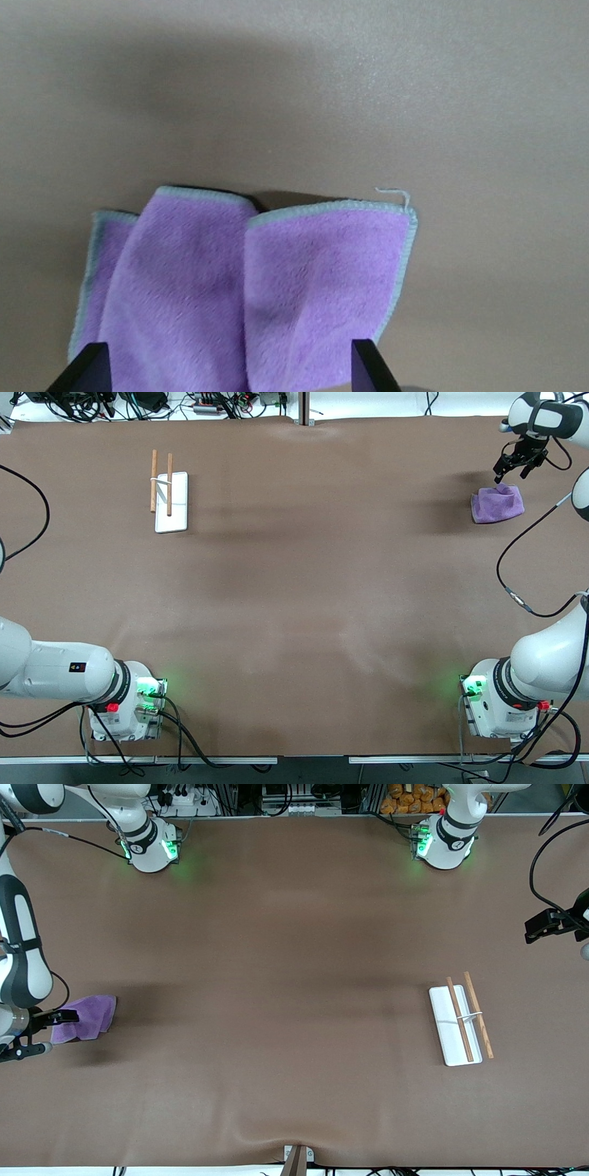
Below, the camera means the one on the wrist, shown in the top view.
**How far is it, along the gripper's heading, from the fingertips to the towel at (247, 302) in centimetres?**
about 3.8 centimeters

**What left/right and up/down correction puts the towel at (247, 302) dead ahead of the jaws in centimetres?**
right: 0.5 centimeters / up: 0.3 centimeters

